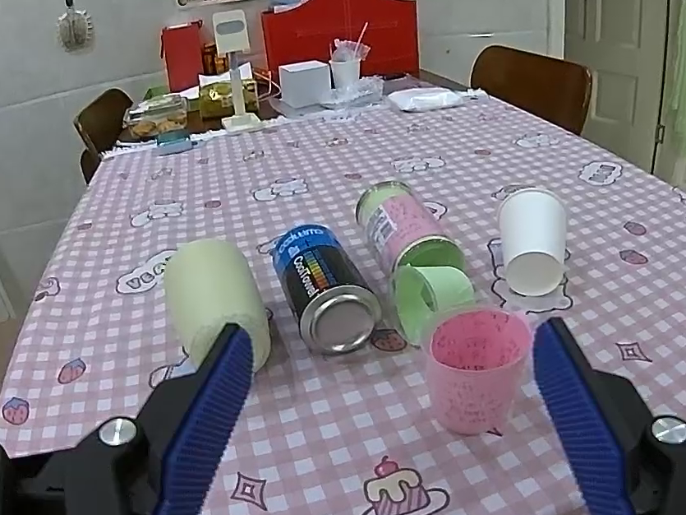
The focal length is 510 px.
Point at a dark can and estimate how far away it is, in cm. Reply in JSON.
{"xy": [329, 296], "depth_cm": 35.8}
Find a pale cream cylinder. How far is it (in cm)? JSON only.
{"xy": [210, 289], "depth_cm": 35.3}
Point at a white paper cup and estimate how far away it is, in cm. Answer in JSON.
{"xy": [534, 222], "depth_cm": 44.5}
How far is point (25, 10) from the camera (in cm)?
109.5
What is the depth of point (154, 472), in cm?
6.9
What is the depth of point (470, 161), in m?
0.747
